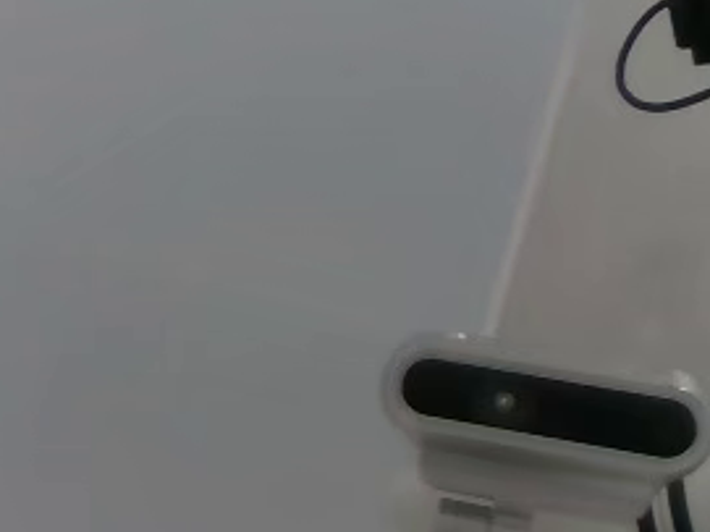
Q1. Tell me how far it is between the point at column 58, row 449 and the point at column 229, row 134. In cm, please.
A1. The distance is about 19 cm.

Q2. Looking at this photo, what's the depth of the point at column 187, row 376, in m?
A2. Its depth is about 0.85 m.

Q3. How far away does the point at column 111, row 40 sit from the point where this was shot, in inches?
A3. Estimated at 34 in.

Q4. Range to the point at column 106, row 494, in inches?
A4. The depth is 33 in.

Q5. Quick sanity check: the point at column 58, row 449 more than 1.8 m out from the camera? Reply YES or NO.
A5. NO

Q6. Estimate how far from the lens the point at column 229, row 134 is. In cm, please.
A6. 85 cm, roughly.

